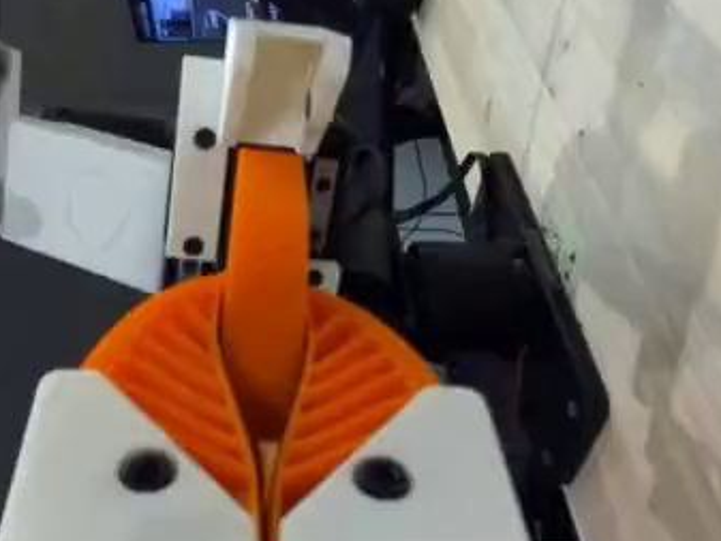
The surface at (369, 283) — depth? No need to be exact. about 40 cm
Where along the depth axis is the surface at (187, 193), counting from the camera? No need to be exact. about 28 cm
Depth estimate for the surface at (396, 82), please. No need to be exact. about 96 cm
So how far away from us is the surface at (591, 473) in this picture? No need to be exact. about 39 cm
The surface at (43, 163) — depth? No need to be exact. about 32 cm
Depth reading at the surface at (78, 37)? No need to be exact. about 302 cm
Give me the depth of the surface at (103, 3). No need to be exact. about 296 cm
